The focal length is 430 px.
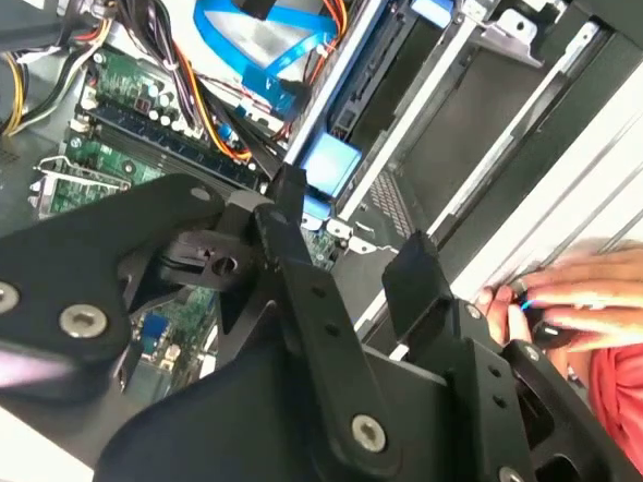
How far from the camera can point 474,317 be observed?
117mm

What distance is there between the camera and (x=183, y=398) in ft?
0.206

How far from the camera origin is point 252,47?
1.073 ft

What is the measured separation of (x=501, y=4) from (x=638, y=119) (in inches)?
10.43

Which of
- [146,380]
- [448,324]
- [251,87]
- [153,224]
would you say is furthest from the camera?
[146,380]

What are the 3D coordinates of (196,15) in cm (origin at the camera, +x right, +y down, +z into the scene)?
(-5.4, -9.8, 18.8)

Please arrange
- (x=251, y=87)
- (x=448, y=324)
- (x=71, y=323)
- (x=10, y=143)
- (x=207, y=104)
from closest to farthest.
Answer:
(x=71, y=323) → (x=448, y=324) → (x=251, y=87) → (x=207, y=104) → (x=10, y=143)

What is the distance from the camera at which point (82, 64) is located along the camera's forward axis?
0.314 metres

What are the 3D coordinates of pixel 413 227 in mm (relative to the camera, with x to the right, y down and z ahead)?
(59, -9, 275)

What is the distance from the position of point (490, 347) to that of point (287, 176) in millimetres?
79

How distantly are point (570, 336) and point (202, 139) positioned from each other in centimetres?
38.0

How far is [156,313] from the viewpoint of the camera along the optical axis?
0.434 metres

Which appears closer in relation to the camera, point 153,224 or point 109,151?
point 153,224

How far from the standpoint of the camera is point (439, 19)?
0.174m

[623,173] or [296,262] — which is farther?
[623,173]

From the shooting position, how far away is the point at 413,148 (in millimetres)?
358

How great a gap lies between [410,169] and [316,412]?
0.298m

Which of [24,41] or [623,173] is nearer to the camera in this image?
[24,41]

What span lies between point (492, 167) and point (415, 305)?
103mm

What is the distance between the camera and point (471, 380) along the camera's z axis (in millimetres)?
85

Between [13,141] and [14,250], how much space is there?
33.2cm

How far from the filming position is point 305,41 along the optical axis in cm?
26.0

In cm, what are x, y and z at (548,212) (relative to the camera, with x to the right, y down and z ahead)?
(21.3, -2.7, 40.1)
